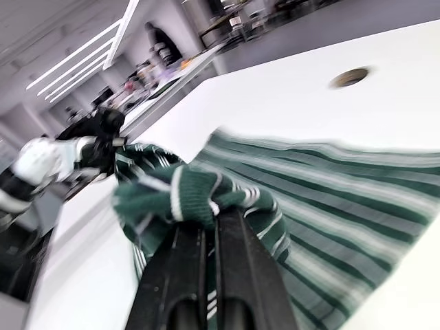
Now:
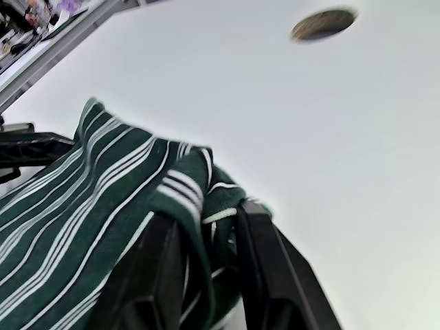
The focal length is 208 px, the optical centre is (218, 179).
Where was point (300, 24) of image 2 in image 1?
[336, 78]
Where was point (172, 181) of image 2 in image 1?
moved
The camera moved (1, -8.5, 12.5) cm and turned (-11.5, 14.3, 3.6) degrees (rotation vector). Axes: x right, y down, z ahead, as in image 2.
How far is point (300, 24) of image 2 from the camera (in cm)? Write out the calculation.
Match in image 1: (336, 78)
Lens distortion: small
Corrected for the turn = (336, 78) rotated by (11.5, -14.3, -3.6) degrees = (277, 28)
Shift in x = 277 - 300 = -23 px
Pixels from centre = 277 - 218 = 59 px
Depth = (focal length × move right - pixels from centre × move ahead) / shift = (208 × 1 - 59 × 12.5) / (-23) = (208 - 737.5) / (-23) = -529.5 / (-23) = 23.0 cm
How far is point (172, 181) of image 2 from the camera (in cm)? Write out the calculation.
Match in image 1: it moved, so can't triangulate
Depth ≈ 8.4 cm
